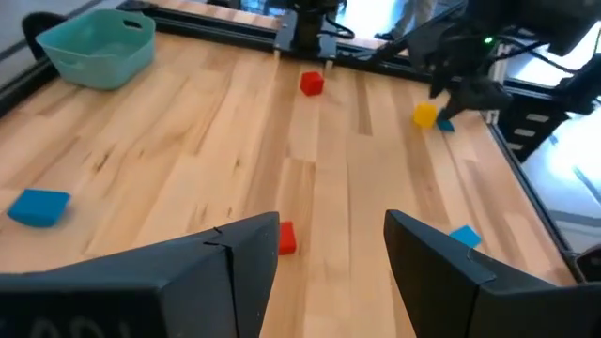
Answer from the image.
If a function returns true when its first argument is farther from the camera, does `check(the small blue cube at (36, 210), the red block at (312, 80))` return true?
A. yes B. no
B.

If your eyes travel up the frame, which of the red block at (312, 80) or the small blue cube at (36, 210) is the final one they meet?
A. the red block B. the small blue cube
A.

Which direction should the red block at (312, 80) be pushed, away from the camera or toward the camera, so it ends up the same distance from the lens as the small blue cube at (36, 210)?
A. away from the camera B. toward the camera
B.

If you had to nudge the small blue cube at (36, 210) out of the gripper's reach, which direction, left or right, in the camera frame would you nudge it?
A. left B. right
A.

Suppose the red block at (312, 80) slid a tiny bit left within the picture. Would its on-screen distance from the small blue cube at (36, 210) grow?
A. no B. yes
A.

